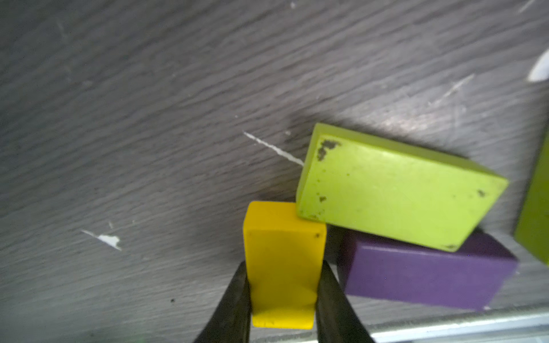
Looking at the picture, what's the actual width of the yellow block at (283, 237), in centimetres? My estimate is 3 centimeters.
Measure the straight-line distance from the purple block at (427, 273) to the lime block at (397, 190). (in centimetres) Around 4 centimeters, point to point.
